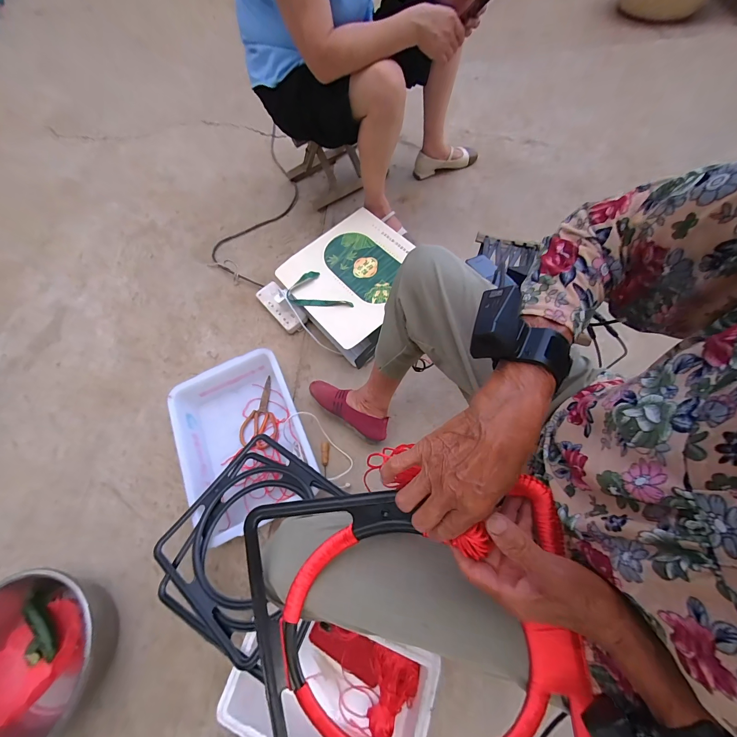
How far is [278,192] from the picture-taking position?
132.6 cm

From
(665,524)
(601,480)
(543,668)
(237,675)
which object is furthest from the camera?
(237,675)

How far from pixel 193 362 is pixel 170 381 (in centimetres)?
8.6

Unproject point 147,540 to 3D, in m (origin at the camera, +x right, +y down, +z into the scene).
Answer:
(-0.542, 0.422, 0.794)

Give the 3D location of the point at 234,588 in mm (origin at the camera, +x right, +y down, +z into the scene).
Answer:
(-303, 499, 733)

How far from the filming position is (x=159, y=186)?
134.0 centimetres

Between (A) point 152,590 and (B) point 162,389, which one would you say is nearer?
(A) point 152,590

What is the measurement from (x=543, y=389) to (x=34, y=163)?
7.369ft

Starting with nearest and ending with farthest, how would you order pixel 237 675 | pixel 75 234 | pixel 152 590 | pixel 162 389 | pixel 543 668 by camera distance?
pixel 543 668
pixel 237 675
pixel 152 590
pixel 162 389
pixel 75 234

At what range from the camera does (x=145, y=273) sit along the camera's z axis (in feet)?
3.757

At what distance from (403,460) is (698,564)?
0.639 ft

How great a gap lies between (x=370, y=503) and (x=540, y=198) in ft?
4.018

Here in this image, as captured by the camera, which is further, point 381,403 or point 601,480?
point 381,403

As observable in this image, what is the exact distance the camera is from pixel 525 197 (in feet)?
3.665

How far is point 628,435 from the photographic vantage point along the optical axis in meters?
0.256

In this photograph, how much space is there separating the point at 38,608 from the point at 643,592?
1122 millimetres

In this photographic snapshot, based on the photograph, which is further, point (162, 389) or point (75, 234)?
point (75, 234)

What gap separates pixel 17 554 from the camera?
80.1cm

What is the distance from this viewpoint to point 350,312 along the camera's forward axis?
2.898ft

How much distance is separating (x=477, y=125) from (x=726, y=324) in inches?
54.46

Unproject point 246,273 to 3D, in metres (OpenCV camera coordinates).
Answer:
(-0.416, -0.324, 1.105)

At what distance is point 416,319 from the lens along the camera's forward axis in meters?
0.528

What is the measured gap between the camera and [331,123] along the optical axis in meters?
0.862
